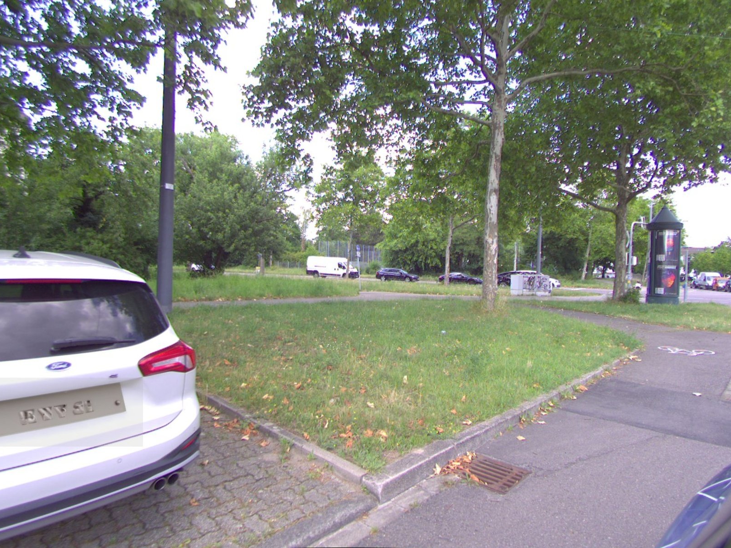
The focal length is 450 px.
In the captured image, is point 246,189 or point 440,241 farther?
point 440,241

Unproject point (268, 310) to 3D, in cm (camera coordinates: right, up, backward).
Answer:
(-259, -95, -1196)

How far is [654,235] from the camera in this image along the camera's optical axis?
84.4 ft

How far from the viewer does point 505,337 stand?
840cm

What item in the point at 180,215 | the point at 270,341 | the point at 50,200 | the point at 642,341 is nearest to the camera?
the point at 270,341

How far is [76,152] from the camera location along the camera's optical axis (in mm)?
12526

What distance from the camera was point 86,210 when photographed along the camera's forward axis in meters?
20.8

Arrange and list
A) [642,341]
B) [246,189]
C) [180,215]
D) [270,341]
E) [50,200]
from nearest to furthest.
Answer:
[270,341] < [642,341] < [50,200] < [180,215] < [246,189]

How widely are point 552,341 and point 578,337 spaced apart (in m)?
0.92

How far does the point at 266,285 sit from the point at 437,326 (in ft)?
35.7

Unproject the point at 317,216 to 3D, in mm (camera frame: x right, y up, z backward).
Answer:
(-4646, 5339, -43567)

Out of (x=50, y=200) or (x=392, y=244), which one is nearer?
(x=50, y=200)

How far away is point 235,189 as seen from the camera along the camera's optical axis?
24.6 m

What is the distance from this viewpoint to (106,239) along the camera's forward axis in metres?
19.0

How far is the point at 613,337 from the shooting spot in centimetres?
931

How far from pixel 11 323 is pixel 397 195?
3437 cm

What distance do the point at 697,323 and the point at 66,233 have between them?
71.5 ft

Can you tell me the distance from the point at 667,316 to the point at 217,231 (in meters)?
20.9

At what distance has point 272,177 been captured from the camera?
90.1ft

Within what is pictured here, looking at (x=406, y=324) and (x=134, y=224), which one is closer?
(x=406, y=324)

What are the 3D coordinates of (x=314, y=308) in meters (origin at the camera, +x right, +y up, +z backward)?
(-1.42, -0.93, -12.60)

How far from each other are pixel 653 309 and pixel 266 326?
14.9 m

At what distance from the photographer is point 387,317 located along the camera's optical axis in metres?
10.7
